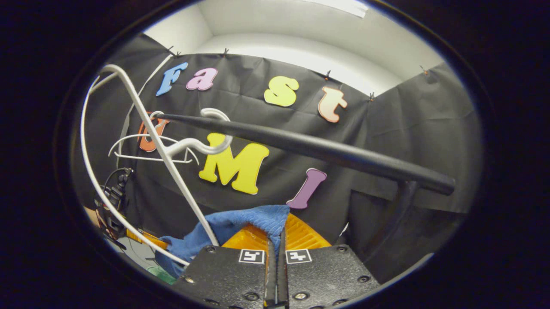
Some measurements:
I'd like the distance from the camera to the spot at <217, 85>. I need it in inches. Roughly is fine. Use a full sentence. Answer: The distance between the camera and the spot at <217, 85> comes out to 27 inches.
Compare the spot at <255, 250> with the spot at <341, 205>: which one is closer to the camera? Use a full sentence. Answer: Of the spot at <255, 250> and the spot at <341, 205>, the camera is closer to the spot at <255, 250>.
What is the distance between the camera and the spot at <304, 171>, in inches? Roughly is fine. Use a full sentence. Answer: The spot at <304, 171> sits 28 inches from the camera.
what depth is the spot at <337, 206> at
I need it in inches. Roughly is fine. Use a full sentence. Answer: The depth of the spot at <337, 206> is 28 inches.
